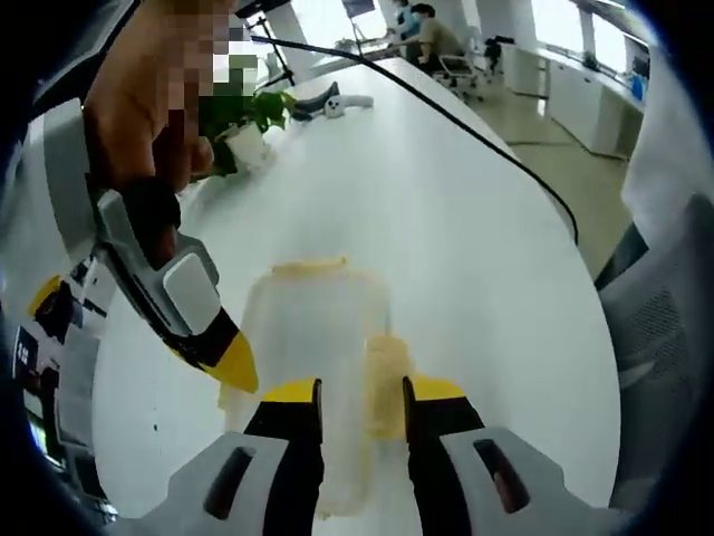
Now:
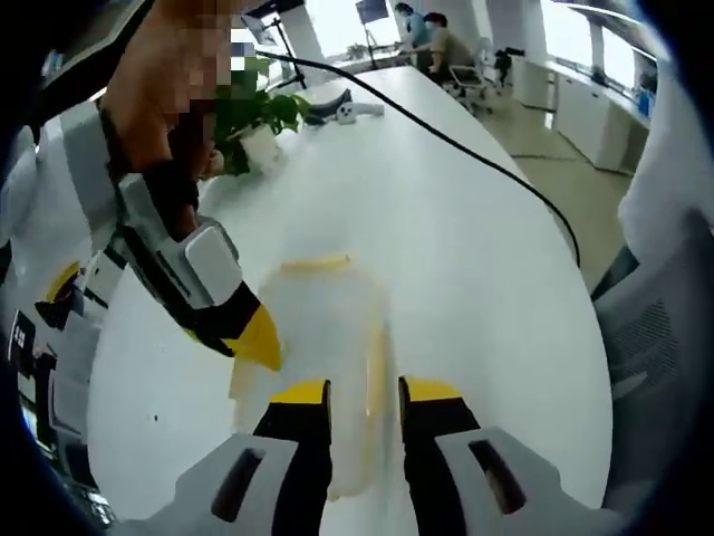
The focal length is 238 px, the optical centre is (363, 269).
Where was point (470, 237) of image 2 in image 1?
[468, 229]
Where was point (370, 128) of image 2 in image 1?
[360, 121]
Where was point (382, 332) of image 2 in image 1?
[380, 334]
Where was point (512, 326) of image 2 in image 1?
[517, 323]
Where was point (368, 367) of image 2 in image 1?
[367, 372]
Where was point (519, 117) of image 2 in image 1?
[511, 105]
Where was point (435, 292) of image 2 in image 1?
[434, 289]
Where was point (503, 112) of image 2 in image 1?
[494, 100]
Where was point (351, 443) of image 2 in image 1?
[354, 451]
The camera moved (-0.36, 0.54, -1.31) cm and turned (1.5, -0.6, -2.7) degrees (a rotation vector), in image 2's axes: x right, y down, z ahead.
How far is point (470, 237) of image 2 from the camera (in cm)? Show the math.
Match in image 1: (468, 229)
Lens distortion: too large to triangulate
Depth by eye: about 26.1 cm
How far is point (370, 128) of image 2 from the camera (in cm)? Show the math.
Match in image 1: (360, 121)
Lens distortion: too large to triangulate
Depth by eye: about 50.9 cm
